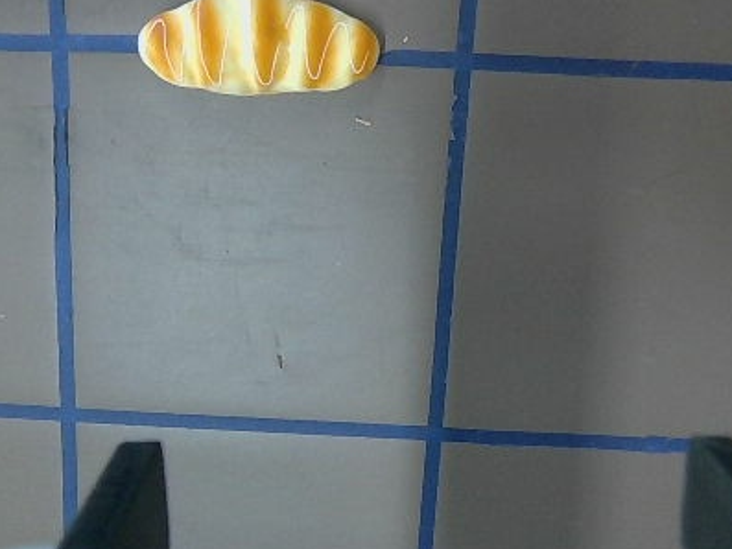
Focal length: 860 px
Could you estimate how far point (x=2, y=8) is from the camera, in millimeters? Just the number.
497
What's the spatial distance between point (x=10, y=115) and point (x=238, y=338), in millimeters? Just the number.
193
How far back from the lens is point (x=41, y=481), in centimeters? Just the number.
57.6
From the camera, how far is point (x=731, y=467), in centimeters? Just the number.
13.1
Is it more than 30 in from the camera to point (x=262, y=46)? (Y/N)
N
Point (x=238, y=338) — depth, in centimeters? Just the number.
54.8
